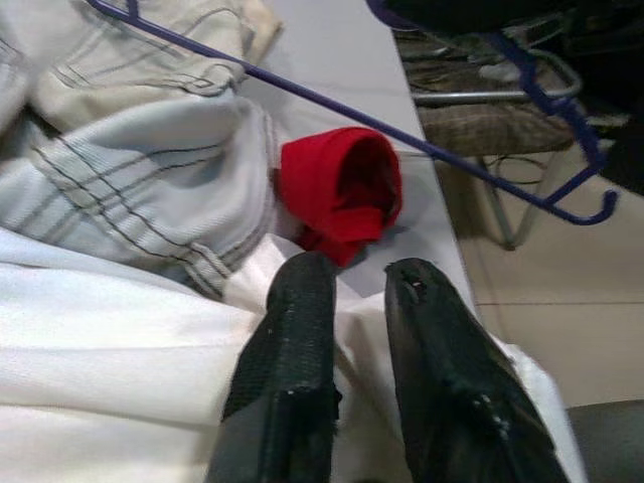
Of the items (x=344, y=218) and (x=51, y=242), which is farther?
(x=344, y=218)

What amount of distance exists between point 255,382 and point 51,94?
213mm

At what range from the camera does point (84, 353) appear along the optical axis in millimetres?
89

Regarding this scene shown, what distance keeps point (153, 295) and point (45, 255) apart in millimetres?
31

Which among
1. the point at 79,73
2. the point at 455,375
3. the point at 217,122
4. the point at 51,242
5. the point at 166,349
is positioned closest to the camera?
the point at 455,375

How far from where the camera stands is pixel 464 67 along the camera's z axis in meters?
0.867

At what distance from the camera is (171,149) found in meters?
0.149

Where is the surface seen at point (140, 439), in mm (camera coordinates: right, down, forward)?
(-39, 41, 87)

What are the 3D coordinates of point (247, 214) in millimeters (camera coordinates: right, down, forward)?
(-31, -12, 164)

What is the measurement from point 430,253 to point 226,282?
0.343 feet

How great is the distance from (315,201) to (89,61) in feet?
0.557

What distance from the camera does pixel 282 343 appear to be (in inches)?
2.56

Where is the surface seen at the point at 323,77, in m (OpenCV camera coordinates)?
(-0.002, -0.134, 0.331)

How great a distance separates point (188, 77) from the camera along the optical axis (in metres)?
0.156

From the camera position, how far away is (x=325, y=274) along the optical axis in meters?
0.087

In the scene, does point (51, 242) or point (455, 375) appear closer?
point (455, 375)

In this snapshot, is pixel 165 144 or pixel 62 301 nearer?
pixel 62 301

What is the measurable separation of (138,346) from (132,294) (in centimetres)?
1.6

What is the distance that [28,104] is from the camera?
20.3cm

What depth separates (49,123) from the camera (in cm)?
19.2

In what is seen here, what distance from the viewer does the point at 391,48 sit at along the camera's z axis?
359 millimetres

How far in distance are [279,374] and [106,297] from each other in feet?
0.216

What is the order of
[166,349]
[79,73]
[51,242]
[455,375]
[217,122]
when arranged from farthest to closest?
[79,73] → [217,122] → [51,242] → [166,349] → [455,375]
